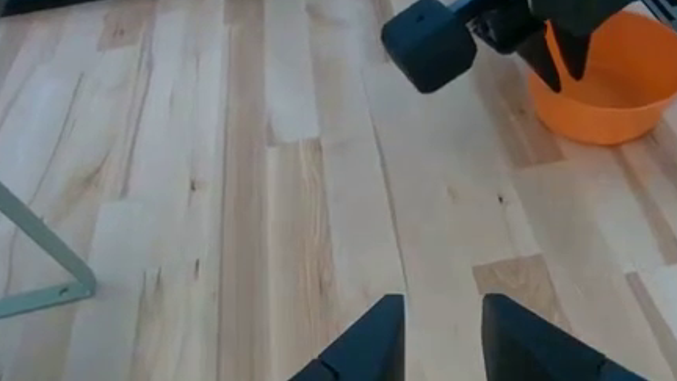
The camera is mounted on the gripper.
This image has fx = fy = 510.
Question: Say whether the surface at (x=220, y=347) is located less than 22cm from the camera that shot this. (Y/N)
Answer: N

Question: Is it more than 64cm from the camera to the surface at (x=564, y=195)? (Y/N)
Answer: N

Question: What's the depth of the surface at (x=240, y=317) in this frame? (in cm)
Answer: 32.7cm

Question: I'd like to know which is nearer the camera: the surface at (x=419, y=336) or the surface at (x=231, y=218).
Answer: the surface at (x=419, y=336)

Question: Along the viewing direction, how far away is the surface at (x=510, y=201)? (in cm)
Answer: 34.7cm

